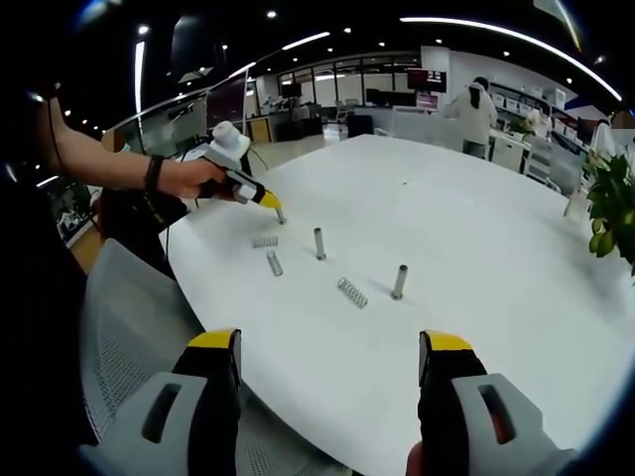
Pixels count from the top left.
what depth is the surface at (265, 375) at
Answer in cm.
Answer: The depth is 20.7cm.
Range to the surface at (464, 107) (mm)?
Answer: Approximately 1613mm.
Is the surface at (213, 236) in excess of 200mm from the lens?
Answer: Yep
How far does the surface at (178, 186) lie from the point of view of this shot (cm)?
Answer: Roughly 28.9cm from the viewpoint.
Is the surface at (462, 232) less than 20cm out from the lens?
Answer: Nope
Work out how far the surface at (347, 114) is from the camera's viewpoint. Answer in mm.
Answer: I'd say 4475mm.
